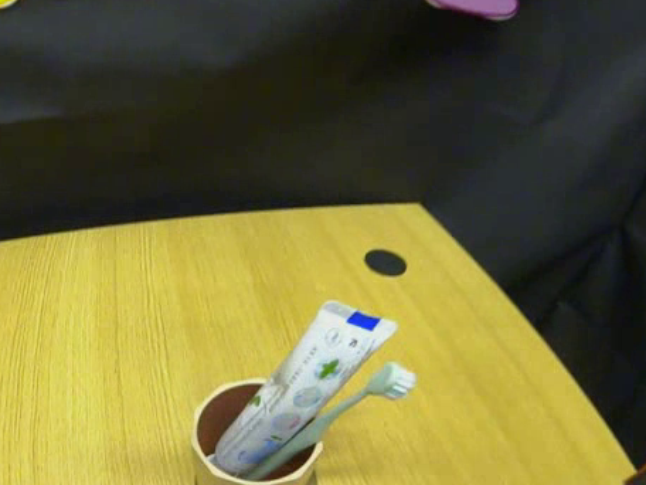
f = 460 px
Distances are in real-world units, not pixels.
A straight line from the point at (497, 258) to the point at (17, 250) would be 0.621 metres long.
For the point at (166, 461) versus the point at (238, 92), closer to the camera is the point at (166, 461).
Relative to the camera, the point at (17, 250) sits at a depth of 0.423 metres.
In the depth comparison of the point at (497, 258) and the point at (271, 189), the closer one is the point at (271, 189).
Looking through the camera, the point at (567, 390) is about 0.401 metres away.
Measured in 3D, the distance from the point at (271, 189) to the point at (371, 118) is 0.137 metres.
